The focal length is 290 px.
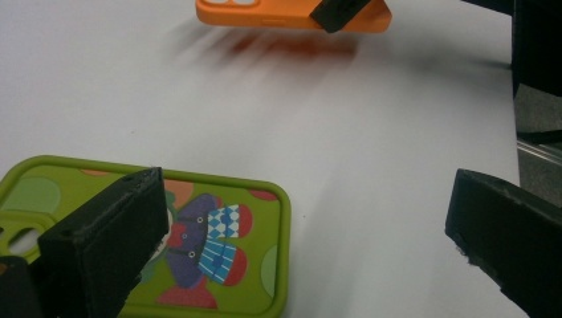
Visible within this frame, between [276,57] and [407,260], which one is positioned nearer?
[407,260]

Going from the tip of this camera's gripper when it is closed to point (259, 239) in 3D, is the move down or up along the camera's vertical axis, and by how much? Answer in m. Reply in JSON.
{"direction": "down", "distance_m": 0.034}

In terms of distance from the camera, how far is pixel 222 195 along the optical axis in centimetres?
16.0

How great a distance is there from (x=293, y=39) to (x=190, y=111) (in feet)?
0.45

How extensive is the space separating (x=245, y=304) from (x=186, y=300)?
2.6 cm

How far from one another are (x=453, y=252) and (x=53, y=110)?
0.27m

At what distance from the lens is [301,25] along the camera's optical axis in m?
0.22

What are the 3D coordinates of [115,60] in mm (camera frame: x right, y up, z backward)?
(-134, 80, -232)

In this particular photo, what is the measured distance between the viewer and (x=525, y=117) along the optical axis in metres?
1.09

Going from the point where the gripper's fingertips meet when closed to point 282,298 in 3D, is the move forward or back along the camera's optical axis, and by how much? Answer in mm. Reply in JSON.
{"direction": "forward", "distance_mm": 19}

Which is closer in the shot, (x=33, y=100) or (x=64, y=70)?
(x=33, y=100)

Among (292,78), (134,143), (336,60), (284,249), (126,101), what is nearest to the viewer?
(284,249)

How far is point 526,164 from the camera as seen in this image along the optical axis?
94.8cm

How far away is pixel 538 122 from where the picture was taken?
1085mm

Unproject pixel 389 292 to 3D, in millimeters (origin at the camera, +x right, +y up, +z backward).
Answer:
(57, -71, -152)

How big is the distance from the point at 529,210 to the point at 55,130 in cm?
23.7

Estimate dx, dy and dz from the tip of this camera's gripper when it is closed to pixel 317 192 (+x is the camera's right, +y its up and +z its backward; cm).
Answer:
(1.3, -1.4, -6.9)

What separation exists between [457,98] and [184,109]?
0.24 m

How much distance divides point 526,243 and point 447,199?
14.0cm

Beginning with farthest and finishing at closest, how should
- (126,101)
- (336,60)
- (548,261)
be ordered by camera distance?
(336,60)
(126,101)
(548,261)

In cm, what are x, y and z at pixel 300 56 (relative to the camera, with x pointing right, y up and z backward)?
(1.8, 9.6, -26.7)

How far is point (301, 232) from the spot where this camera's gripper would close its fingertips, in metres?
0.06

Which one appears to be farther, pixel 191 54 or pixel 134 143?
pixel 191 54

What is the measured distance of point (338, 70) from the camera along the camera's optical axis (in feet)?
0.86

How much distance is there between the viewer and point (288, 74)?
0.816 feet

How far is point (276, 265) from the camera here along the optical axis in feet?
0.46

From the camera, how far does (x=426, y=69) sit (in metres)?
0.28
